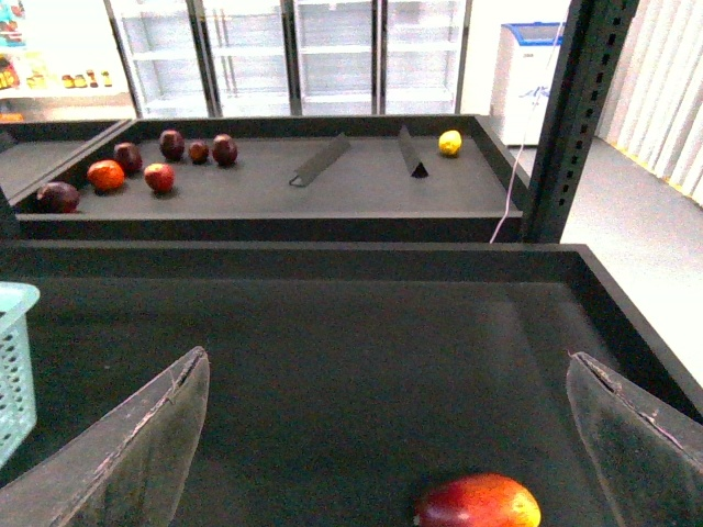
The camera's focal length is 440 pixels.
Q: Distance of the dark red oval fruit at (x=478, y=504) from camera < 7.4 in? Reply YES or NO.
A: NO.
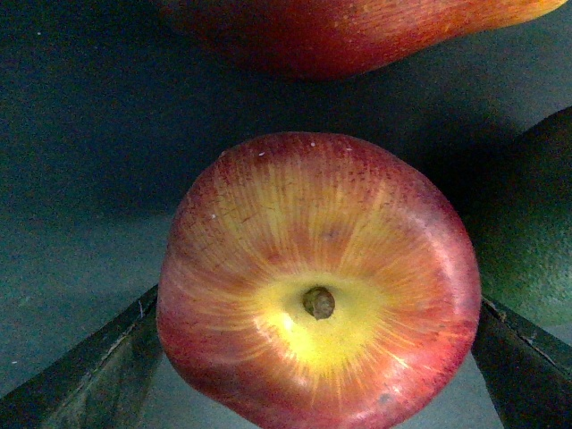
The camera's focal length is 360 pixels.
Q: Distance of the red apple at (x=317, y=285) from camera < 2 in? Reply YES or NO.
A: NO.
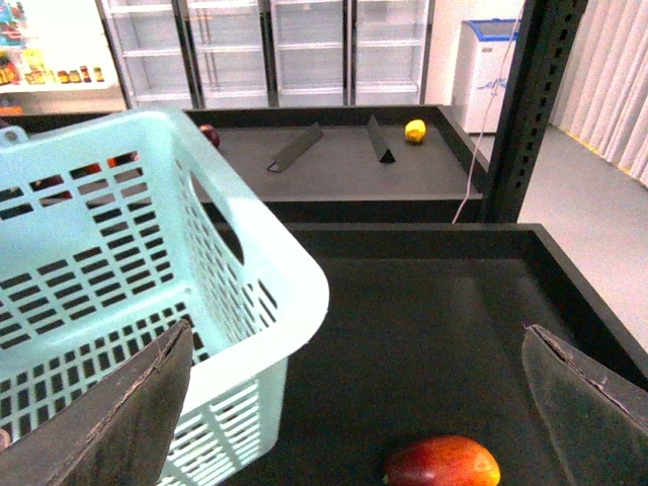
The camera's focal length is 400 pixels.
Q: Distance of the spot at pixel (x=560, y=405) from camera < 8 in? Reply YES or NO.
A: YES.
